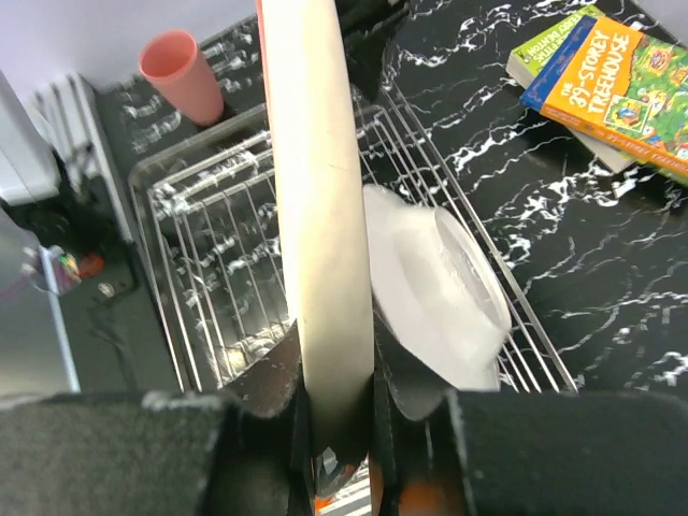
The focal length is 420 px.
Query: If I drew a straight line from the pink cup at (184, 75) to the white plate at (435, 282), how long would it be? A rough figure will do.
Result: About 419 mm apart.
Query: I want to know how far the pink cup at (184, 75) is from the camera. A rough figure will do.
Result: 511 mm.
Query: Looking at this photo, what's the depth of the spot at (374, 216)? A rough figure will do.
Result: Somewhere near 306 mm.
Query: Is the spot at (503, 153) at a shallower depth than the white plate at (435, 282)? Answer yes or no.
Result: no
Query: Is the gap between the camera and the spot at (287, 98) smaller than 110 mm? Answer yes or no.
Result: yes
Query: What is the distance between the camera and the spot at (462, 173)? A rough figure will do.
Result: Somewhere near 518 mm.
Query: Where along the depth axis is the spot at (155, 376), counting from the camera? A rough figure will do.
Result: Roughly 497 mm from the viewpoint.
